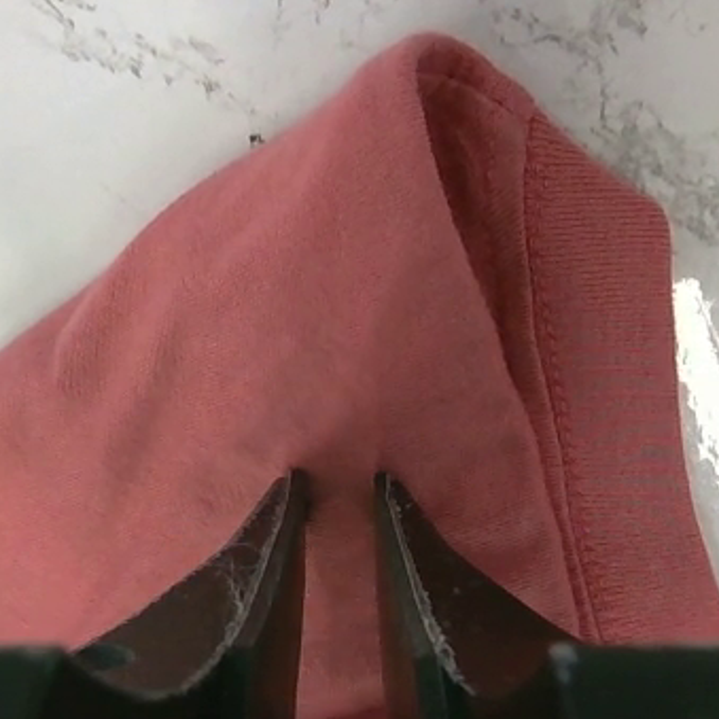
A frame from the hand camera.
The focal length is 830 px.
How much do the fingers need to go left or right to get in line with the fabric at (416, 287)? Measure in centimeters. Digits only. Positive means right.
+1.3
